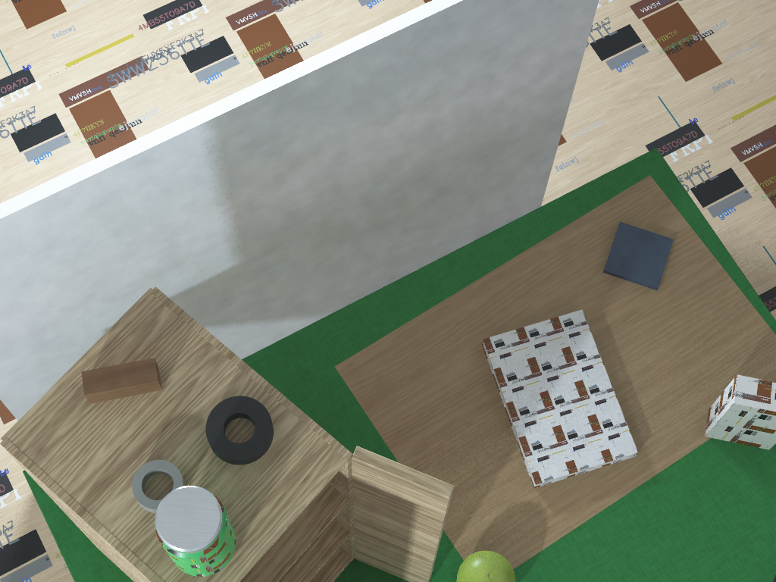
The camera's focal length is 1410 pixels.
nearer of the surface at (693, 187) and the box at (745, 413)	The box at (745, 413)
nearer of the tile at (638, 255) and the surface at (189, 1)	The tile at (638, 255)
nearer of the surface at (226, 546) and the surface at (245, 116)	The surface at (226, 546)
measured depth of the book at (558, 398)	204 centimetres
